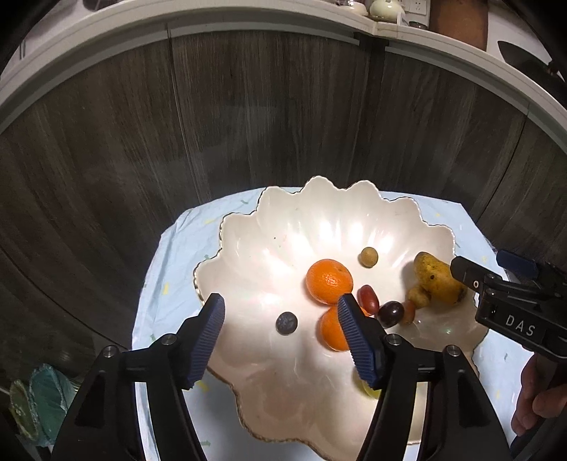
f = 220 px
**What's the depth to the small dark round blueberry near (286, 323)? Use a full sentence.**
The distance between the lens and the small dark round blueberry near (286, 323) is 19.1 centimeters.

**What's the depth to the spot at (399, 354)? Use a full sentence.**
The distance between the lens and the spot at (399, 354) is 6.4 centimeters.

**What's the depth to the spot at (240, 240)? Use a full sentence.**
The distance between the lens and the spot at (240, 240) is 20.7 centimeters.

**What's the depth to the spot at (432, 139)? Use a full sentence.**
The distance between the lens and the spot at (432, 139) is 35.1 centimeters.

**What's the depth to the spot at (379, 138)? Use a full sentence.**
The distance between the lens and the spot at (379, 138) is 47.0 centimeters.

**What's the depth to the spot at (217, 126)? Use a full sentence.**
The distance between the lens and the spot at (217, 126) is 29.9 centimeters.

